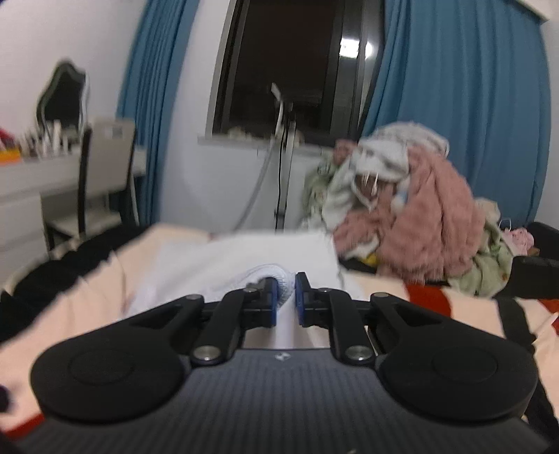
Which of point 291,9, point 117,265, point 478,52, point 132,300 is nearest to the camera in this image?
point 132,300

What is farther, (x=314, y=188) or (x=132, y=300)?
(x=314, y=188)

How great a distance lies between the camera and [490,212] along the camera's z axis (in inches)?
43.65

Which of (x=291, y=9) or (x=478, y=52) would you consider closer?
(x=478, y=52)

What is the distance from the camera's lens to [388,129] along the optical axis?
1167 mm

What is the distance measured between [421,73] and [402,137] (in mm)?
566

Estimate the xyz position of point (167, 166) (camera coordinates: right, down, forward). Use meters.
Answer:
(-0.827, -0.358, 1.685)

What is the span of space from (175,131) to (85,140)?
2.788ft

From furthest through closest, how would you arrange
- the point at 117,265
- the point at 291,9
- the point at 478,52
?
the point at 291,9
the point at 478,52
the point at 117,265

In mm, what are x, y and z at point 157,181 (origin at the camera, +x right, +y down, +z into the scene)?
(-884, -249, 1658)

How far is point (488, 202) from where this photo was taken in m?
1.168

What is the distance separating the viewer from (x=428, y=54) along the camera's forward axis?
3.821ft

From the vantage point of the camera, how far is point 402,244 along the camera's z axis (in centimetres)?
84.6

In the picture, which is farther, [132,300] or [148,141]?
[148,141]

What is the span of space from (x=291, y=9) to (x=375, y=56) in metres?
0.686

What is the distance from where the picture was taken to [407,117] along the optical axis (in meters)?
1.292

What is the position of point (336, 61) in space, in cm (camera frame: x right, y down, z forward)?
(35.0, -102.9, 147.6)

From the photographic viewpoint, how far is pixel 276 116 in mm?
1627

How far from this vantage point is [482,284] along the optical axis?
0.826m

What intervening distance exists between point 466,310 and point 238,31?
6.479 feet

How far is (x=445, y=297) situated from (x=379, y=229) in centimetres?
59.6

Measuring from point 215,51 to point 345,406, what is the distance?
1914 mm

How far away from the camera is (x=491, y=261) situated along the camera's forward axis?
2.858ft
